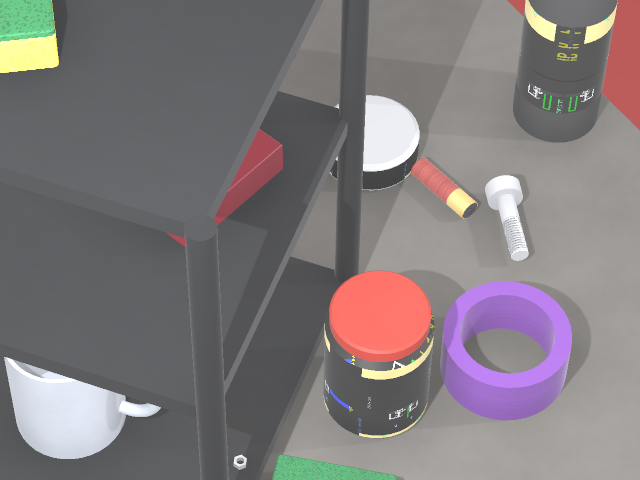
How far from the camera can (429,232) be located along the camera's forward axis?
1.875 meters

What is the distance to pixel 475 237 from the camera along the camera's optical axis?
187.2cm

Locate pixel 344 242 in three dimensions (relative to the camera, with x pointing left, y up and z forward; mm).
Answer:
(-20, -2, 1778)

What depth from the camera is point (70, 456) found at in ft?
5.629

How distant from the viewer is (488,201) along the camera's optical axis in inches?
73.87

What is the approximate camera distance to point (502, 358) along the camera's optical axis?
179.9cm

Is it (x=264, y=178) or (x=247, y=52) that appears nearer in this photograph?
(x=247, y=52)

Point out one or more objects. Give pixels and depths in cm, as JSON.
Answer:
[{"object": "bolt", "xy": [507, 203], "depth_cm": 186.6}]

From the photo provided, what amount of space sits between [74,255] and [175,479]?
0.227m

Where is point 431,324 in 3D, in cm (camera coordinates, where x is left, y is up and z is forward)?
(-8.6, -6.5, 169.0)

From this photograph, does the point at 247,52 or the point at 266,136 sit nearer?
the point at 247,52

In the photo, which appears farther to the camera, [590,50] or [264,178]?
[590,50]

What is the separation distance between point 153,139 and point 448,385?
19.05 inches

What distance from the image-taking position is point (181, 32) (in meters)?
1.429

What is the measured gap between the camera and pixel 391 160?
6.158 feet

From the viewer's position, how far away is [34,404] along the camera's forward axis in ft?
5.457

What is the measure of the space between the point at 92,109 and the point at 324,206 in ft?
1.724

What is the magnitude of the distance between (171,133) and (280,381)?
43.0 cm
